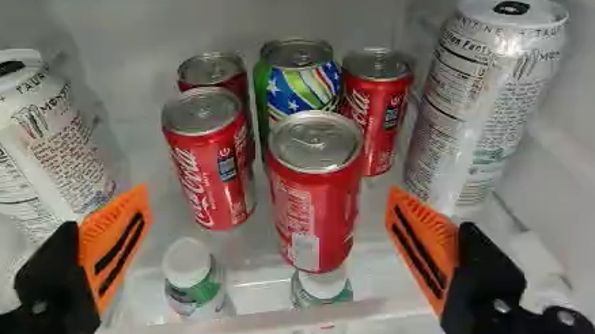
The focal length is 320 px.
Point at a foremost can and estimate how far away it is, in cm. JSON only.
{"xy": [317, 202], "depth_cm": 18.1}
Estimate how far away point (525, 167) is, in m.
0.236
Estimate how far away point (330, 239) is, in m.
0.203
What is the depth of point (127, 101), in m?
0.412
